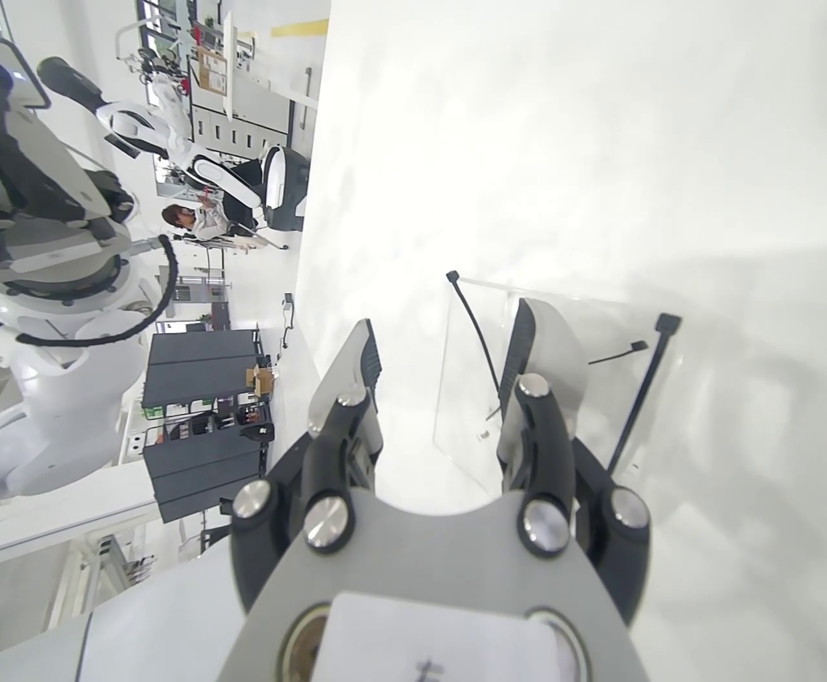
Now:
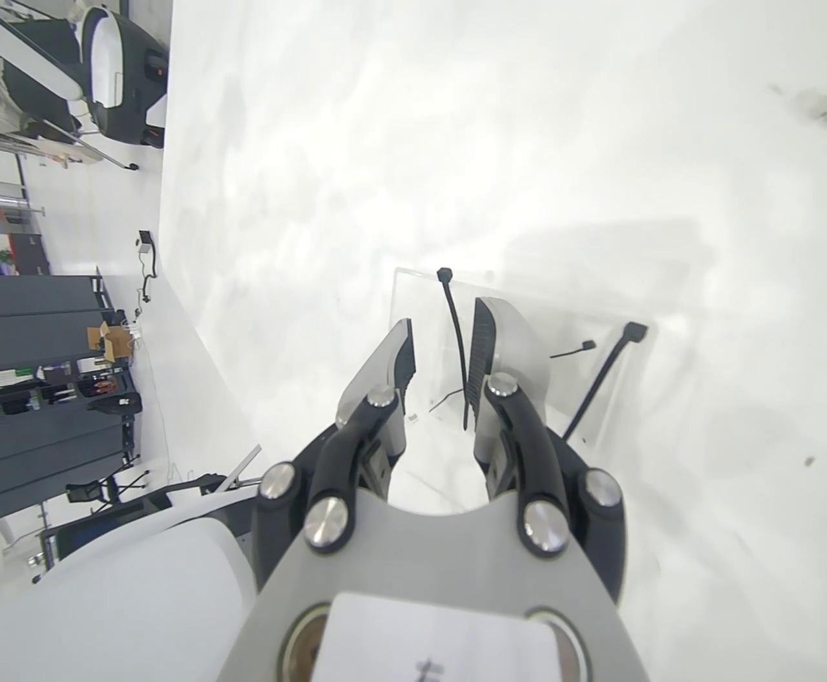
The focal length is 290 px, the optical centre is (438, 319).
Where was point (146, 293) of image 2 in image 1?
[285, 341]
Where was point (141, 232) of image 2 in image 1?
[286, 294]
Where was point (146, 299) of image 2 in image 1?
[285, 346]
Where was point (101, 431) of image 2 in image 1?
[246, 455]
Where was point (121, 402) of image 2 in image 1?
[261, 430]
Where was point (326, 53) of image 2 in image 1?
[412, 131]
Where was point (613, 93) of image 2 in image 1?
[671, 90]
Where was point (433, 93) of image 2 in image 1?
[496, 137]
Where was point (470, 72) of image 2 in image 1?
[527, 111]
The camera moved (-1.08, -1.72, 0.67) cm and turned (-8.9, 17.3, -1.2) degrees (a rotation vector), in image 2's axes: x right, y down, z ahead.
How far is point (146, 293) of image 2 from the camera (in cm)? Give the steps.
Match in image 1: (285, 341)
Lens distortion: small
With the camera's turn undone = (285, 341) rotated by (8.9, -17.3, 1.2) degrees = (146, 290)
Parallax in y = 290 - 293 = -3 px, too small to triangulate
Depth ≈ 302.2 cm
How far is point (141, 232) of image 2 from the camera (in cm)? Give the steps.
Match in image 1: (286, 294)
Lens distortion: small
With the camera's turn undone = (286, 294) rotated by (8.9, -17.3, 1.2) degrees = (142, 229)
Parallax in y = 229 - 232 = -3 px, too small to triangulate
Depth ≈ 278.1 cm
